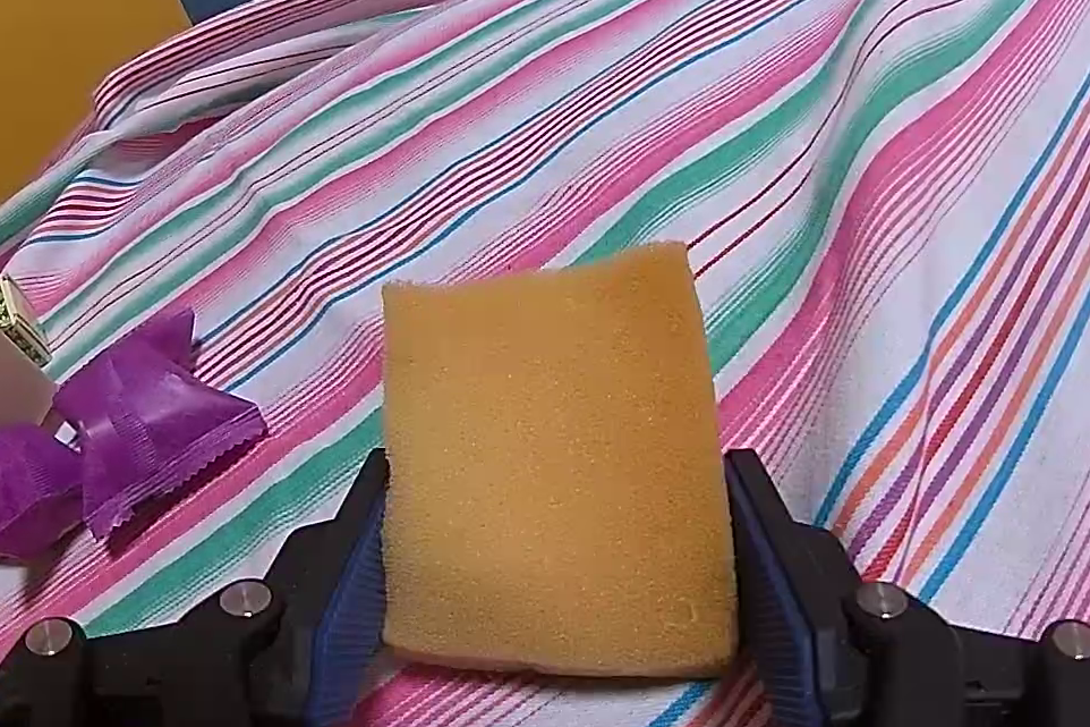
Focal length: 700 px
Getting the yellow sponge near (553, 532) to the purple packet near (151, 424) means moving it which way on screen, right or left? left
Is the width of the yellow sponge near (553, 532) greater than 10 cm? no
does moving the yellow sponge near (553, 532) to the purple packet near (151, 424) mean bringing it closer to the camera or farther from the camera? farther
